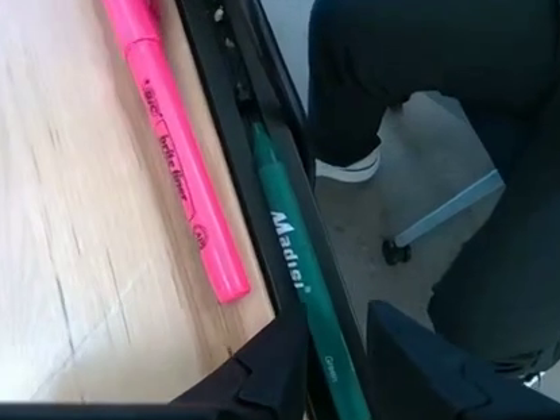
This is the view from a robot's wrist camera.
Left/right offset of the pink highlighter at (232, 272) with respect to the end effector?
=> left: 2.7 centimeters
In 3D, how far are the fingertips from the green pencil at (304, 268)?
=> about 1.8 centimeters
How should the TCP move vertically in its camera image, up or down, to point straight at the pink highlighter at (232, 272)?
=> up
